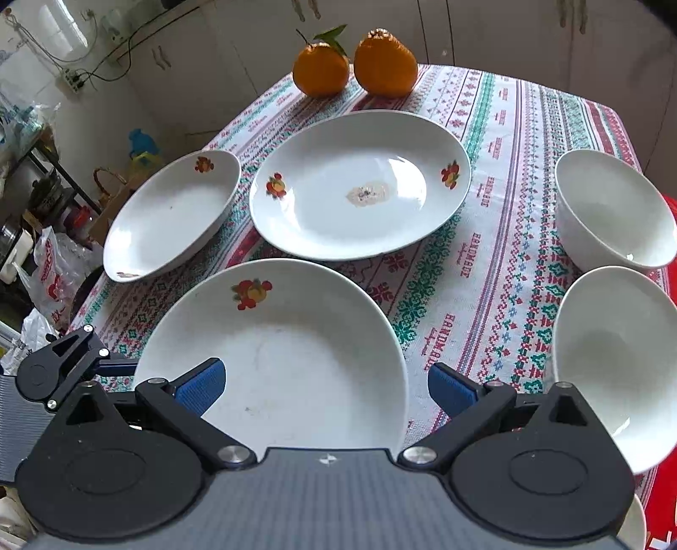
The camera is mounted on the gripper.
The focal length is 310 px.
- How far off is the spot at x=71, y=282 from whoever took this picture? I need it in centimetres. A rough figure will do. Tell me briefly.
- In this image, the depth of the spot at x=71, y=282 is roughly 89 centimetres.
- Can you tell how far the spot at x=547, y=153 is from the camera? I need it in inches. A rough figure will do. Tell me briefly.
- The estimated depth of the spot at x=547, y=153 from the camera is 9 inches.
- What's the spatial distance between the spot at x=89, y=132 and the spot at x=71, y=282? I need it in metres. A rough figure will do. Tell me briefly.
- The distance of the spot at x=89, y=132 from the spot at x=71, y=282 is about 0.92 metres.
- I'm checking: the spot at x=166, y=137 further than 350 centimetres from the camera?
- no
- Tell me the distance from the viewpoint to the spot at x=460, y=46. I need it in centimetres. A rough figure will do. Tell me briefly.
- From the lens, the spot at x=460, y=46 is about 68 centimetres away.
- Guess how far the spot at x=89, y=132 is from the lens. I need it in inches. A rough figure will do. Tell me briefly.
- Looking through the camera, the spot at x=89, y=132 is about 46 inches away.
